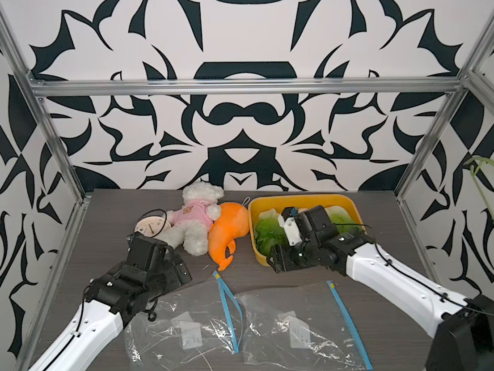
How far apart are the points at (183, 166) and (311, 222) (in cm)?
63.1
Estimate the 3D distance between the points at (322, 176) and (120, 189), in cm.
74.3
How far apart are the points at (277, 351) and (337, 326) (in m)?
0.204
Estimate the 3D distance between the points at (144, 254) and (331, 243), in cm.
33.6
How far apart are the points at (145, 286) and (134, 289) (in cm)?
6.2
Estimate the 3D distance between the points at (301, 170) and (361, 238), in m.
0.632
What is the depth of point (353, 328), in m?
0.894
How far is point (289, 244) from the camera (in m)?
0.778
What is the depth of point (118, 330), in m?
0.523
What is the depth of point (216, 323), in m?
0.856
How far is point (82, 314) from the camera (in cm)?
49.5
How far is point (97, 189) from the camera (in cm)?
125.6
